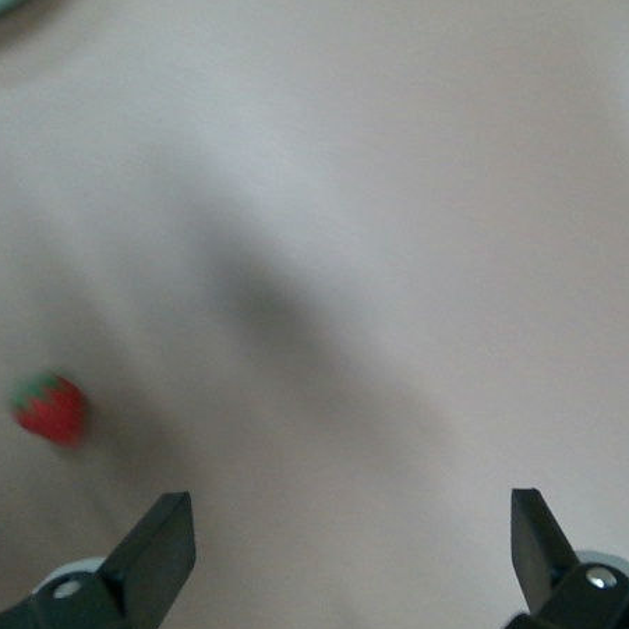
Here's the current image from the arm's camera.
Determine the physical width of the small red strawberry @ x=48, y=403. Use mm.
~39 mm
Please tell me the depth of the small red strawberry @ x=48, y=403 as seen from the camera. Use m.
~0.275 m
